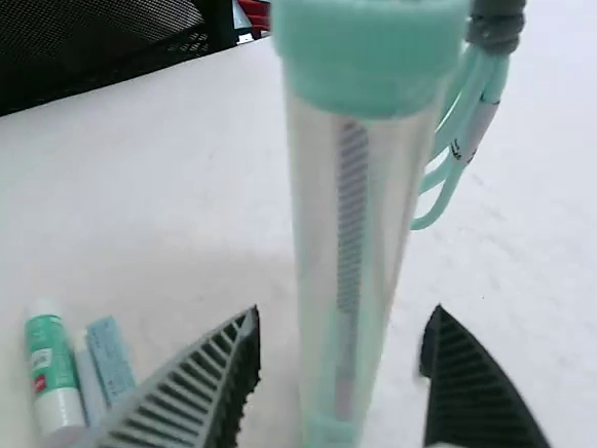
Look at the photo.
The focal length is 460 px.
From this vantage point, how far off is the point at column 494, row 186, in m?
Somewhere near 0.341 meters.

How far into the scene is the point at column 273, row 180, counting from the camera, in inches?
I'd say 13.9 inches.

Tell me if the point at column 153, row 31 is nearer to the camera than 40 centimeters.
no

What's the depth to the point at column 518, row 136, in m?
Looks like 0.376 meters.

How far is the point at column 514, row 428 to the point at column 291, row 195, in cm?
~26.8 centimeters

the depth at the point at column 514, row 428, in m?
The point at column 514, row 428 sits about 0.083 meters away.

